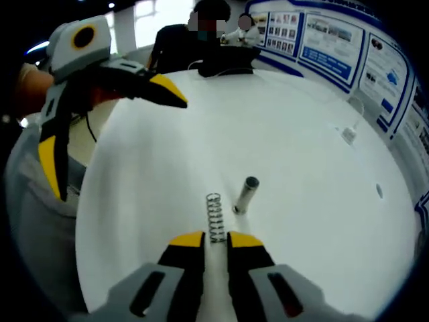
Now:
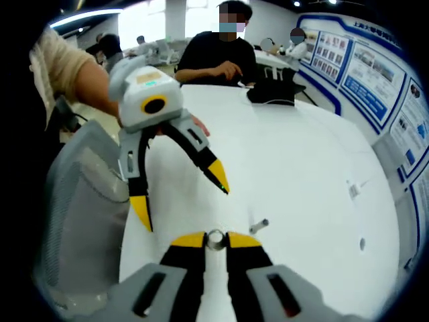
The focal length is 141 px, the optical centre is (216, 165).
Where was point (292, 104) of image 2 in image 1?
[250, 72]
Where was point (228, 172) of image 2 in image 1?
[184, 143]
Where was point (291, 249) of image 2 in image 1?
[307, 221]
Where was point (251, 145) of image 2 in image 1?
[209, 110]
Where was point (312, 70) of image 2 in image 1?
[267, 50]
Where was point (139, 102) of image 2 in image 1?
moved
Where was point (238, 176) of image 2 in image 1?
[199, 143]
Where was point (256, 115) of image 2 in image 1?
[212, 87]
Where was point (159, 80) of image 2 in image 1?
moved
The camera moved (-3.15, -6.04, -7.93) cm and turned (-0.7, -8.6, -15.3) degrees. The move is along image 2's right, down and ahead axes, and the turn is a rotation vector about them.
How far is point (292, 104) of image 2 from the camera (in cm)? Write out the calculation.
In image 1: (250, 72)
Lens distortion: too large to triangulate
Depth ≈ 52.8 cm
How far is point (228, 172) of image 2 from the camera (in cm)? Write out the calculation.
In image 1: (184, 143)
Lens distortion: small
Without the rotation = (184, 143) rotated by (0.7, 8.6, 15.3) degrees = (212, 137)
Parallax in y = 137 - 172 = -35 px
Pixels from centre = 137 - 165 = -28 px
Depth = (focal length · move down - pixels from centre · move ahead) / parallax = (141 · (-6.04) - (-28) · (-7.93)) / (-35) = (-851.64 - 222.04) / (-35) = -1073.68 / (-35) = 30.7 cm
